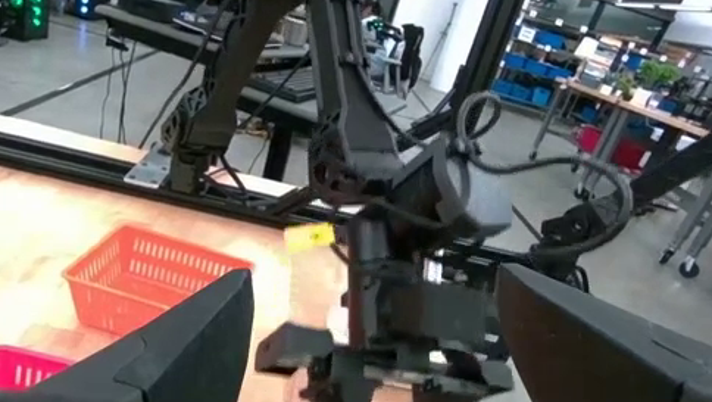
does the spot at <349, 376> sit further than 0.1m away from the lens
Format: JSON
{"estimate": true}
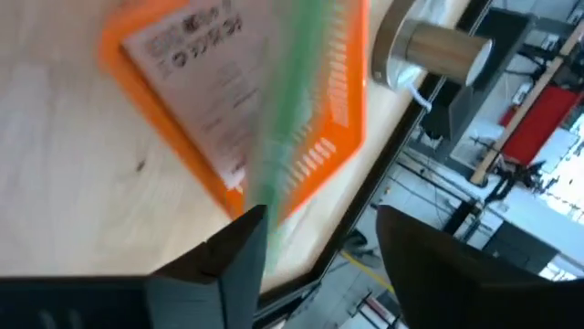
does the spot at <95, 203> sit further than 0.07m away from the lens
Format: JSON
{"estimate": true}
